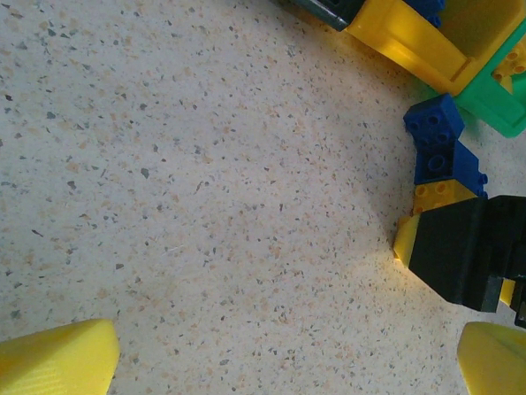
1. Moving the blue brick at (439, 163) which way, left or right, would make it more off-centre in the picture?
Right
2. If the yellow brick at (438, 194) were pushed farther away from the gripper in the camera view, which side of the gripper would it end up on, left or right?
Right
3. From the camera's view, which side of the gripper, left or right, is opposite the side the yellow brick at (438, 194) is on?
Left
